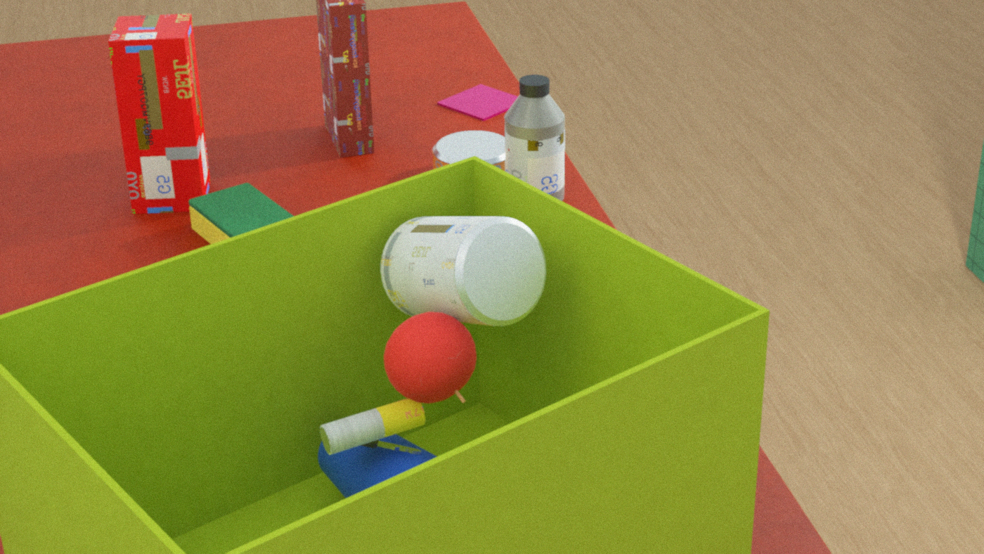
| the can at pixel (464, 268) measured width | 7 cm. |
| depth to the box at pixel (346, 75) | 168 cm. |
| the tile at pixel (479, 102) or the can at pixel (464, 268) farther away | The tile. |
